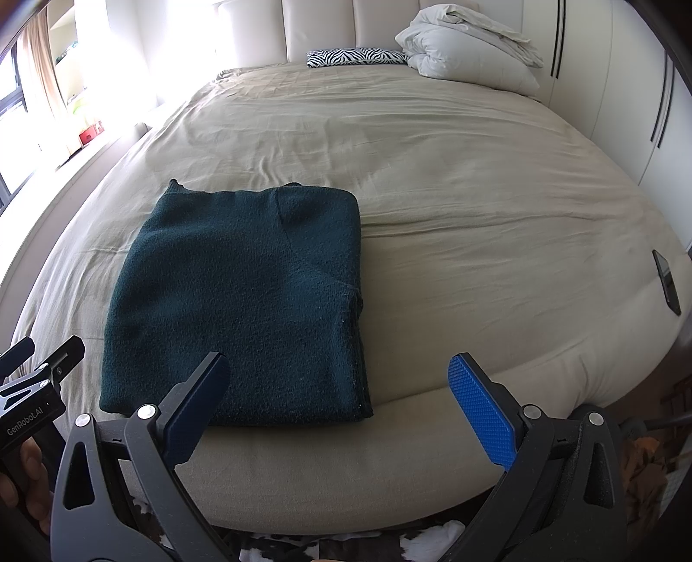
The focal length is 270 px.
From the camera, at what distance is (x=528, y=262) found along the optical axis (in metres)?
0.279

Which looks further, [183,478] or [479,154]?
[479,154]

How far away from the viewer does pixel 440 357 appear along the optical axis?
217 mm

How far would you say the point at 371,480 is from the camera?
0.521ft

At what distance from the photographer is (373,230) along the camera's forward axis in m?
0.320

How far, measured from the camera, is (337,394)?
0.197m

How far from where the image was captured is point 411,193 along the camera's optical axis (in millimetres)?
370

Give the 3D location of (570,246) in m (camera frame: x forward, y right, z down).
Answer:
(0.292, 0.345, -0.046)

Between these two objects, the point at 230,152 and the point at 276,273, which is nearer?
the point at 276,273

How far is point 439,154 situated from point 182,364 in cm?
52.1

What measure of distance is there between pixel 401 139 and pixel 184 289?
0.480 m

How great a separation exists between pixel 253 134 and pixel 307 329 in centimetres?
51.3

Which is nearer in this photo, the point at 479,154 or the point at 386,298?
the point at 386,298

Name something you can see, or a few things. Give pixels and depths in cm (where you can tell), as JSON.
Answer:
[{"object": "dark green knit", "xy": [242, 302], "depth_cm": 25.1}, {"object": "dark phone-like slab", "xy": [666, 281]}]

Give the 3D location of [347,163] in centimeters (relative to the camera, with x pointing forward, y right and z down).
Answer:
(44.8, 1.0, -20.0)

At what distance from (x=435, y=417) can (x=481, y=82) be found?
1359 mm

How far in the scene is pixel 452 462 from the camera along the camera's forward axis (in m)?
0.161

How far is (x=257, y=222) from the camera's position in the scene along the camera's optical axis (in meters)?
0.314
